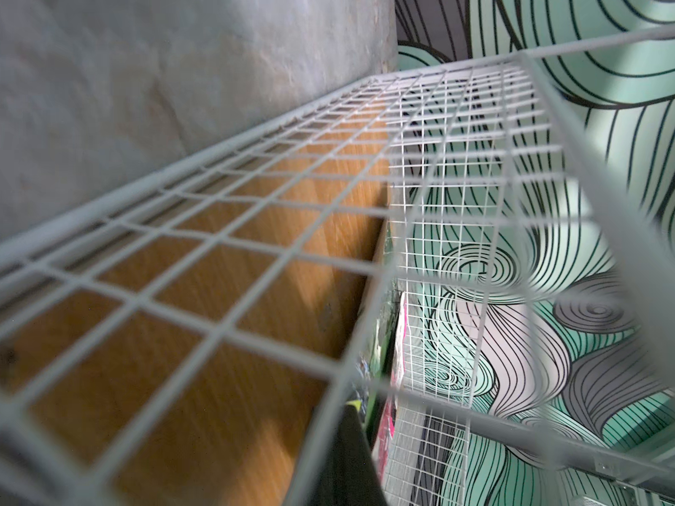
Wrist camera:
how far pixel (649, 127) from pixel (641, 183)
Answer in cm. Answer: 5.0 centimeters
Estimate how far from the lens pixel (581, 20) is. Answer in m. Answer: 0.207 meters
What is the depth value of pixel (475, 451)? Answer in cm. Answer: 65.2 centimeters
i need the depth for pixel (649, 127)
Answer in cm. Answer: 23.3 centimeters
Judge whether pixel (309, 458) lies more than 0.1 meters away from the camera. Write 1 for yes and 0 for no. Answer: 0
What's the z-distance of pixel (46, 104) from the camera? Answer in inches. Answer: 1.9 inches
